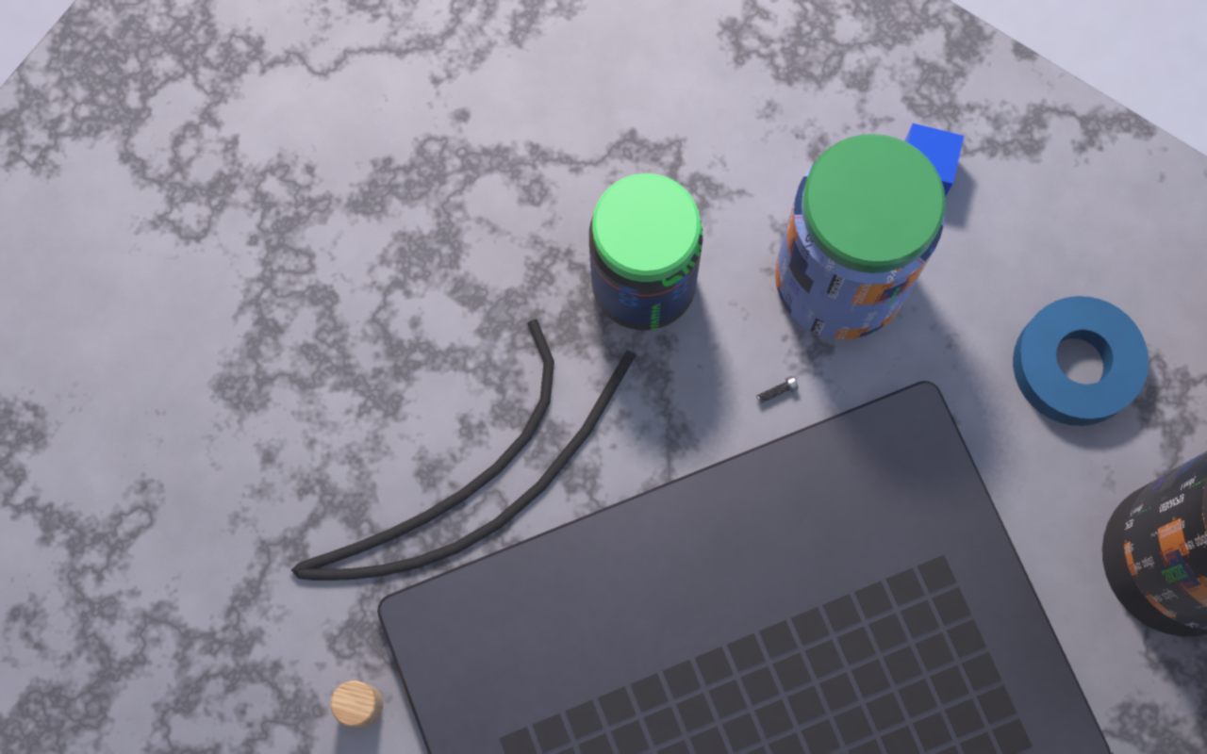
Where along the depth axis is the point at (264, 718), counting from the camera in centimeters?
84.8 centimeters

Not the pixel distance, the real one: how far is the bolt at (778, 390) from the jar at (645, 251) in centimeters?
13.3 centimeters

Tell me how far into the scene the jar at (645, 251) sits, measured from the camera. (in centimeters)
80.5 centimeters

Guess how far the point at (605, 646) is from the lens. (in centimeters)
84.4 centimeters

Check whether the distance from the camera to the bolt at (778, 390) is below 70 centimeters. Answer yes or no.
No

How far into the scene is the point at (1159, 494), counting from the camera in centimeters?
78.6 centimeters

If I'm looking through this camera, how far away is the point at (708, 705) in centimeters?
83.4 centimeters

